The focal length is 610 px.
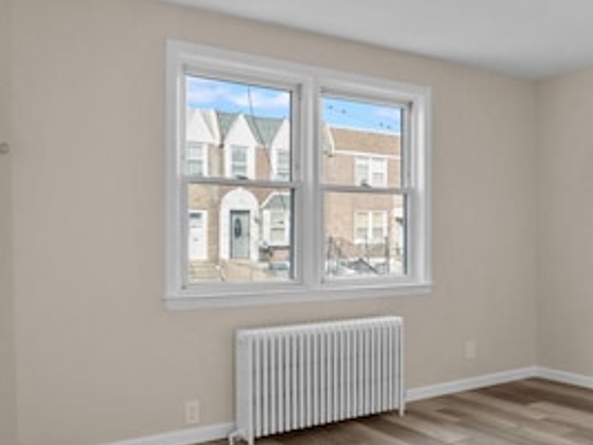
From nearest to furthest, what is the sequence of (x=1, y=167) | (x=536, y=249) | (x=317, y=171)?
(x=1, y=167) < (x=317, y=171) < (x=536, y=249)

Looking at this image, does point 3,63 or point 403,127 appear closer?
point 3,63

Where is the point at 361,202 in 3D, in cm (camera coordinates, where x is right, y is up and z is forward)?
(52, 15, 470)

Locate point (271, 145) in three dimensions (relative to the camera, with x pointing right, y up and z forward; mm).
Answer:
(-125, 520, 4364)

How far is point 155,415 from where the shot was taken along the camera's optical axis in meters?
3.92

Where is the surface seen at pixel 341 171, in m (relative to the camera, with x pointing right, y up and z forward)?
(0.37, 0.37, 4.61)

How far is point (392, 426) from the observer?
4.08 m

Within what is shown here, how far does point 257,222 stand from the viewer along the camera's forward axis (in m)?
4.33

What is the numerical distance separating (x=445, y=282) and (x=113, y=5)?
2.91m

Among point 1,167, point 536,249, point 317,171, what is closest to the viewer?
point 1,167

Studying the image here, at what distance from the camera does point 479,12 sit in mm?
3692

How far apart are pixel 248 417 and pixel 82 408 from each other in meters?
0.88

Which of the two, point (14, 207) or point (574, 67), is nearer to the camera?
point (14, 207)

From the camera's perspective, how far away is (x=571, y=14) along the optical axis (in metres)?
3.59

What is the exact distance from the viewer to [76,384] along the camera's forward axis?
3767 millimetres

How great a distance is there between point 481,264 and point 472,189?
0.64 m

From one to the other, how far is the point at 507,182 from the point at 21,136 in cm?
348

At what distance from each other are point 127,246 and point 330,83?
173 centimetres

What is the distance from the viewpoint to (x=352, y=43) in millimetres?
4491

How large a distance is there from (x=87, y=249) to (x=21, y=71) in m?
0.97

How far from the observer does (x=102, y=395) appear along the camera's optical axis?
382cm

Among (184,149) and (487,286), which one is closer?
(184,149)

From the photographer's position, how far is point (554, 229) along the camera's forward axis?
16.5 ft
